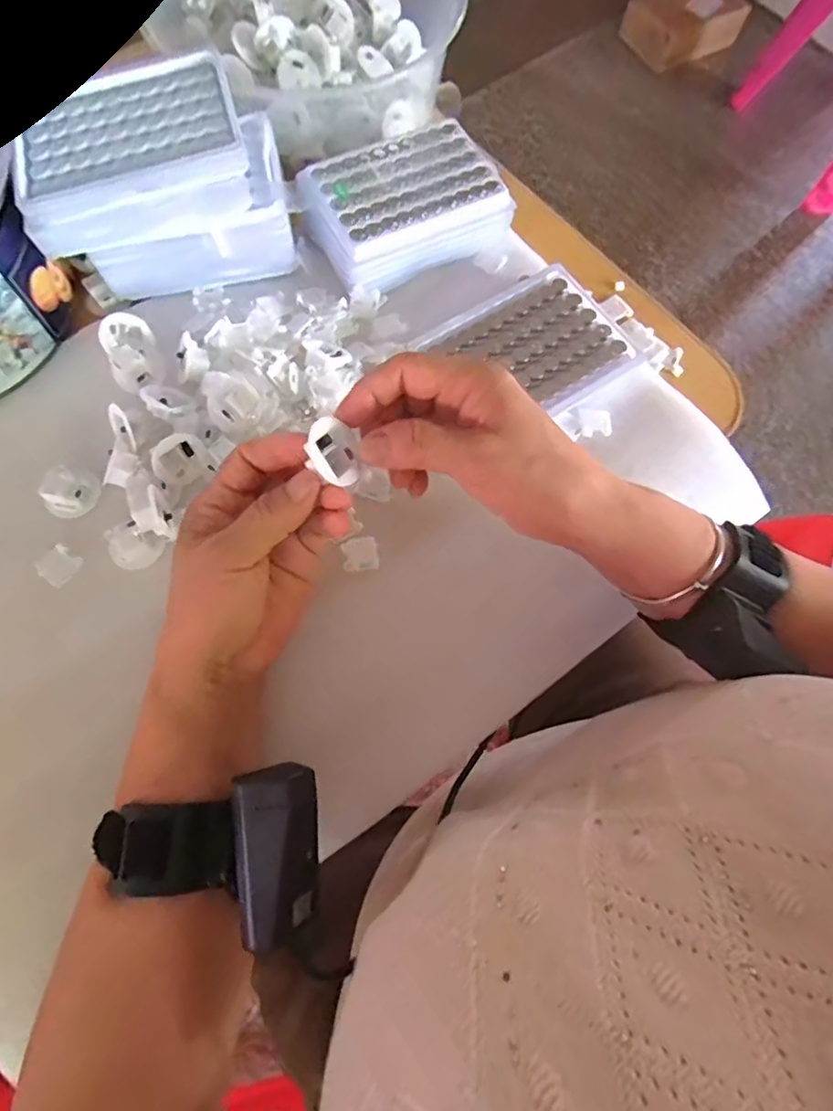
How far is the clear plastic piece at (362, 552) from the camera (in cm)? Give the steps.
Edges: (340, 551), (378, 551)
Physical size ≈ 2.3 cm
Size in the image = 378 − 340 = 38 px
Focal length ≈ 560 px
Depth = focal length × physical size / size in the image = 560 × 2.3 / 38 = 33.9 cm
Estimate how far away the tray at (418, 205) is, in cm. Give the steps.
Edges: (315, 242), (497, 167)
Physical size ≈ 13.9 cm
Size in the image = √((497 − 315)² + (242 − 167)²) = 197 px
Depth = focal length × physical size / size in the image = 560 × 13.9 / 197 = 39.5 cm
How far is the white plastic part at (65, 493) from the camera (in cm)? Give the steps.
Edges: (37, 492), (101, 492)
Physical size ≈ 3.9 cm
Size in the image = 101 − 37 = 64 px
Depth = focal length × physical size / size in the image = 560 × 3.9 / 64 = 34.1 cm
